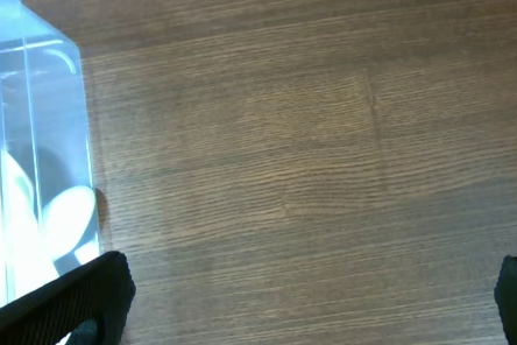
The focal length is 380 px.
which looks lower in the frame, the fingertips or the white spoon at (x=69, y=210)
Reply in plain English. In the frame, the fingertips appear lower than the white spoon at (x=69, y=210).
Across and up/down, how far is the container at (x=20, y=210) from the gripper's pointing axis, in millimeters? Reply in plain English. The sideways and vertical offset from the gripper's axis to the container at (x=20, y=210) is 191 millimeters to the left and 75 millimeters down.
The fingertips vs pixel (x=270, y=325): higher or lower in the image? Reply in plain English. In the image, the fingertips appear higher than pixel (x=270, y=325).
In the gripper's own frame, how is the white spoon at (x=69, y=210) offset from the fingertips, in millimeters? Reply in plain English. The TCP reaches the white spoon at (x=69, y=210) after a tool-frame translation of 166 millimeters to the left, 81 millimeters down and 137 millimeters forward.
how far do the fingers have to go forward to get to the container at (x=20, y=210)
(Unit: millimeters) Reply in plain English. The along-axis distance from the fingertips to the container at (x=20, y=210) works out to 127 millimeters.
